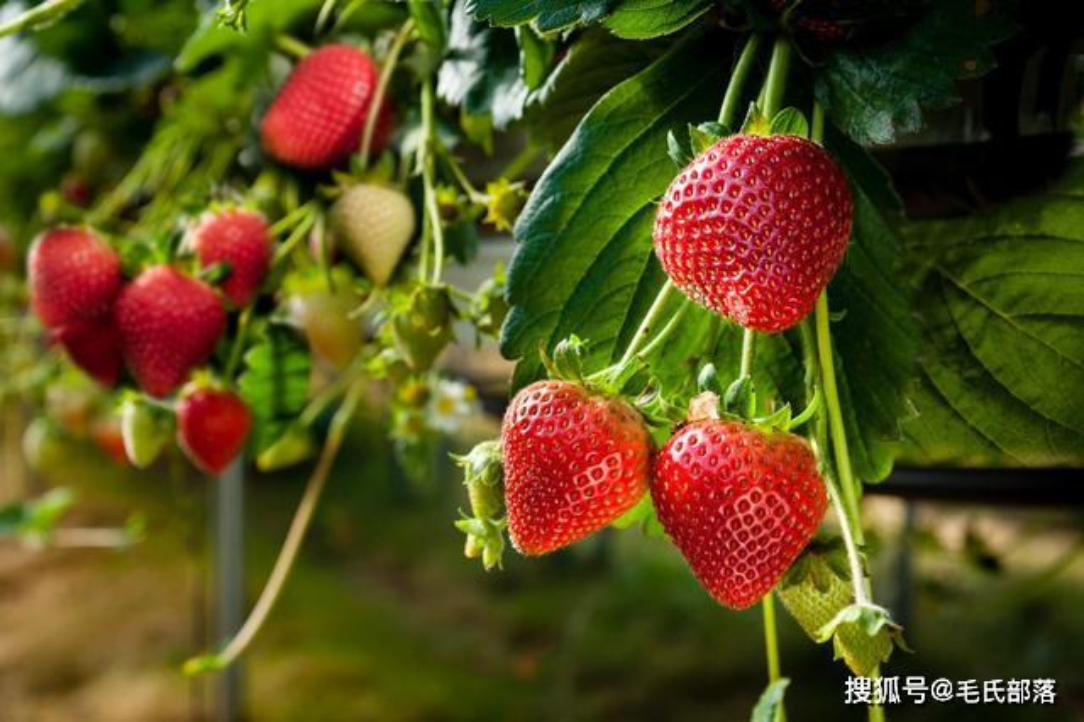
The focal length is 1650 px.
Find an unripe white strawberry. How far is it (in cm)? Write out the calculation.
Pixel: (373, 227)
Opposite edges: (363, 183), (385, 283)
Size in the image = √((385 - 363)² + (283 - 183)²) = 102 px
Actual size ≈ 2.7 cm
Depth = focal length · actual size / size in the image = 1650 · 2.7 / 102 = 43.7 cm
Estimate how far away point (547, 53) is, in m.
0.389
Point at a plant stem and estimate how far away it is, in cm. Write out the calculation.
Pixel: (290, 538)
Opposite edges: (226, 666), (361, 385)
Size in the image = √((361 - 226)² + (666 - 385)²) = 312 px
Actual size ≈ 10.8 cm
Depth = focal length · actual size / size in the image = 1650 · 10.8 / 312 = 57.1 cm
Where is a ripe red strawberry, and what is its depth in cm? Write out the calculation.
Pixel: (756, 227)
Opposite edges: (688, 295), (829, 156)
Size in the image = √((829 - 688)² + (295 - 156)²) = 198 px
Actual size ≈ 3.7 cm
Depth = focal length · actual size / size in the image = 1650 · 3.7 / 198 = 30.8 cm
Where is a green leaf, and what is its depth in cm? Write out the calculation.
Pixel: (603, 212)
Opposite edges: (519, 382), (695, 39)
Size in the image = √((695 - 519)² + (382 - 39)²) = 386 px
Actual size ≈ 8.2 cm
Depth = focal length · actual size / size in the image = 1650 · 8.2 / 386 = 35.1 cm
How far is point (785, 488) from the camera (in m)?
0.312
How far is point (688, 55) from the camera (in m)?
0.356
